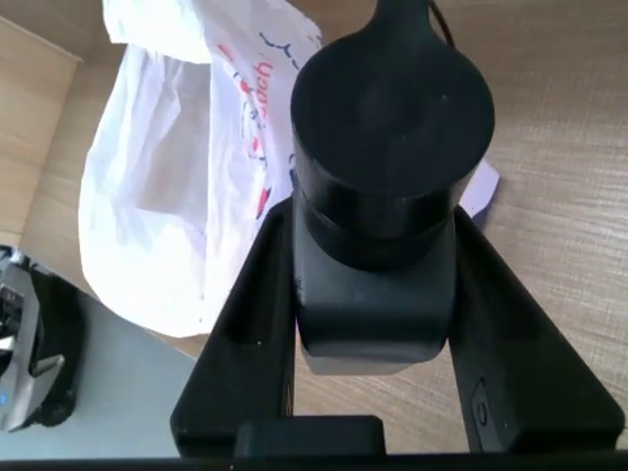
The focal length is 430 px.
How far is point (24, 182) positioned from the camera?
681 millimetres

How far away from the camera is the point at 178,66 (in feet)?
1.62

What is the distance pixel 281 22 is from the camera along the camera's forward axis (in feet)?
1.30

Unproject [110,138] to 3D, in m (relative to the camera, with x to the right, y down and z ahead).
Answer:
(-0.220, -0.106, 0.465)

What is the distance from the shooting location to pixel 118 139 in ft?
1.53

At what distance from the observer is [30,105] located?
2.204 ft

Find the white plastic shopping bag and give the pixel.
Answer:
(191, 170)

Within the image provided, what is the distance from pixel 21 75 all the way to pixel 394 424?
712mm

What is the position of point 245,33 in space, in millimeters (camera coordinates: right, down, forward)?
(-58, -173, 364)

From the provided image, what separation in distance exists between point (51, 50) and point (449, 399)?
0.74 m

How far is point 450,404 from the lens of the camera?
11.30 inches

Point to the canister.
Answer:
(393, 118)

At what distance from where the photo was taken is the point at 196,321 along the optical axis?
0.35 m

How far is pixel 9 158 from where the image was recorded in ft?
2.19
